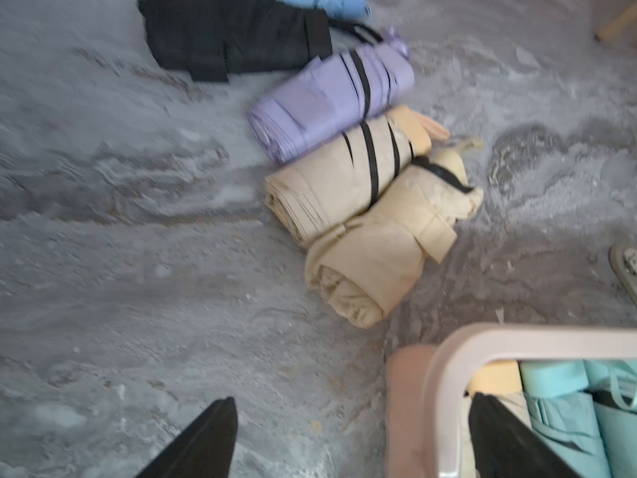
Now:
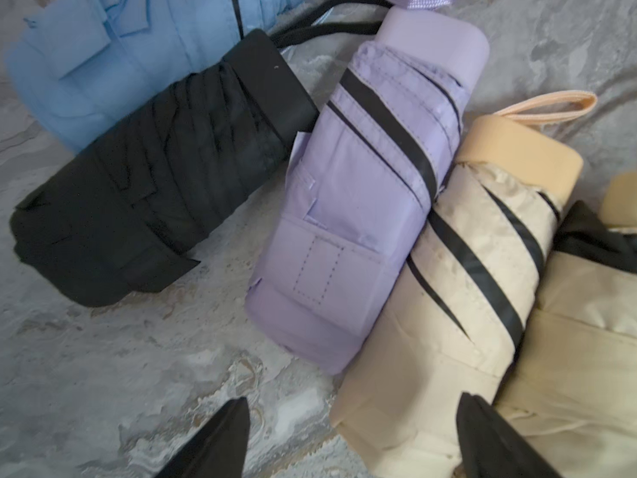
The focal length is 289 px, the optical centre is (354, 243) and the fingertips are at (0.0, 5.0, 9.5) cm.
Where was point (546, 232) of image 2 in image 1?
[405, 158]
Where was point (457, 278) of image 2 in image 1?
[360, 142]
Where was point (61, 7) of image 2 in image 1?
out of view
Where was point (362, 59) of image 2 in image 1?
[361, 47]
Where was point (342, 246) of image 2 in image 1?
[318, 98]
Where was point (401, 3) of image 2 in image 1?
[387, 42]
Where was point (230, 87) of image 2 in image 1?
[298, 18]
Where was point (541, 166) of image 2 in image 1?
[414, 133]
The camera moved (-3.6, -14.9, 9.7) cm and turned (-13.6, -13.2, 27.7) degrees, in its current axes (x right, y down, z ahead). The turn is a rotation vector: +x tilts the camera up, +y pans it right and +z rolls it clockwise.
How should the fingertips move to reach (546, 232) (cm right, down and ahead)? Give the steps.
Match in image 1: (405, 158)
Lens distortion: small
With the camera's turn undone = (405, 158) rotated by (13.6, 13.2, -27.7) degrees = (412, 36)
Parallax in y = 36 - 232 = -196 px
Pixels from centre = 36 - 243 = -207 px
Depth = (focal length × move down - pixels from centre × move ahead) / parallax = (289 × (-14.9) - (-207) × 9.7) / (-196) = (-4306.1 - (-2007.9)) / (-196) = -2298.2 / (-196) = 11.7 cm
Right of the camera = (x - centre x) × depth / focal length = (546 - 354) × 11.7 / 289 = 7.8 cm
Down from the camera = (y - centre y) × depth / focal length = (232 - 243) × 11.7 / 289 = -0.4 cm
From the fingertips = (right, down, depth) - fingertips = (7.8, -0.4, 11.7) - (0.0, 5.0, 9.5) = (7.8, -5.4, 2.2) cm
Between the fingers? no
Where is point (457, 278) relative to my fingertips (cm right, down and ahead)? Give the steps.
Match in image 1: (360, 142)
Lens distortion: small
With the camera's turn undone = (360, 142) rotated by (13.6, 13.2, -27.7) degrees = (358, 51)
Parallax in y = 51 - 278 = -227 px
Pixels from centre = 51 - 243 = -192 px
Depth = (focal length × move down - pixels from centre × move ahead) / parallax = (289 × (-14.9) - (-192) × 9.7) / (-227) = (-4306.1 - (-1862.4)) / (-227) = -2443.7 / (-227) = 10.8 cm
Right of the camera = (x - centre x) × depth / focal length = (457 - 354) × 10.8 / 289 = 3.8 cm
Down from the camera = (y - centre y) × depth / focal length = (278 - 243) × 10.8 / 289 = 1.3 cm
From the fingertips = (right, down, depth) - fingertips = (3.8, 1.3, 10.8) - (0.0, 5.0, 9.5) = (3.8, -3.7, 1.3) cm
Between the fingers? no
